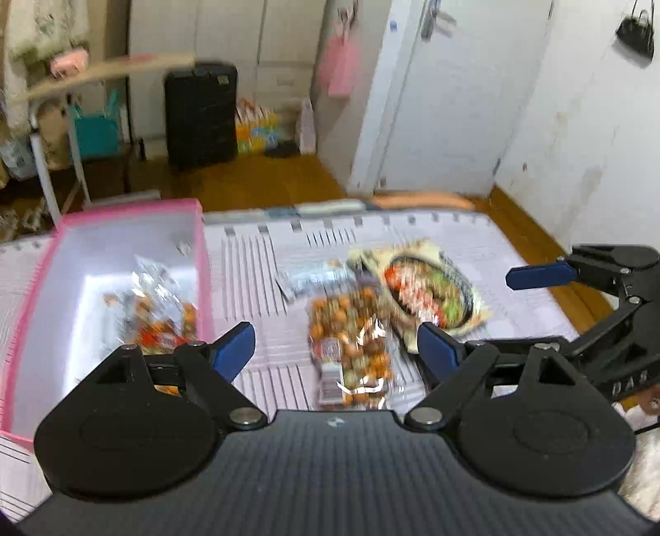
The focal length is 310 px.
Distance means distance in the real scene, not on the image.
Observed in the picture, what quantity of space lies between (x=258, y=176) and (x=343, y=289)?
1190 millimetres

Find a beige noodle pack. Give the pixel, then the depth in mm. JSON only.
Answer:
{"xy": [429, 289], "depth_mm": 370}

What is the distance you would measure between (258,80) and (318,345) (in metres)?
1.588

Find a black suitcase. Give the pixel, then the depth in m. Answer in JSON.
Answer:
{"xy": [202, 116], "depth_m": 1.250}

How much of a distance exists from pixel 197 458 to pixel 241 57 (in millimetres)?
1717

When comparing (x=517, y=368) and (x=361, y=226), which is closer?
(x=517, y=368)

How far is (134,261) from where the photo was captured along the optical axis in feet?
1.173

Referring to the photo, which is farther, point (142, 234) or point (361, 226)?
point (361, 226)

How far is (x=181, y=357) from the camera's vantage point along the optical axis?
8.4 centimetres

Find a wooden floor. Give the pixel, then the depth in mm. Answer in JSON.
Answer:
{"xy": [247, 182], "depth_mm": 1401}

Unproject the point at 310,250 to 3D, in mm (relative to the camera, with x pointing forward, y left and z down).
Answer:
(464, 35, -8)

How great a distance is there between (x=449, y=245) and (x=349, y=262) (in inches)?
8.16

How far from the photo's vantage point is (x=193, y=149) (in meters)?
1.342

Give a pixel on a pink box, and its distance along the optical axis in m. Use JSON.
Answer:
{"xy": [123, 215], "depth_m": 0.311}

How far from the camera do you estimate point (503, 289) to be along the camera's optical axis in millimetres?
458

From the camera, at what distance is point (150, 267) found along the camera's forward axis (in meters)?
0.354

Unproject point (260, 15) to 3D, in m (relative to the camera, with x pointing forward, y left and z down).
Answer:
(1.183, 0.369, -1.222)

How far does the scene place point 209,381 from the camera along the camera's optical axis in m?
0.072

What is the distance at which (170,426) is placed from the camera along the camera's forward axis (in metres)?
0.050

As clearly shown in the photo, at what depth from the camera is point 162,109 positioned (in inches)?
49.38

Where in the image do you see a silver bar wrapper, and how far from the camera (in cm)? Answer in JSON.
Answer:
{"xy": [313, 278], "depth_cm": 39.1}

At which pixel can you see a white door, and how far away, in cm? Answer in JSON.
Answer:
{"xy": [458, 95], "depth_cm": 122.7}

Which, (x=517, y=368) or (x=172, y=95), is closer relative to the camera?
(x=517, y=368)
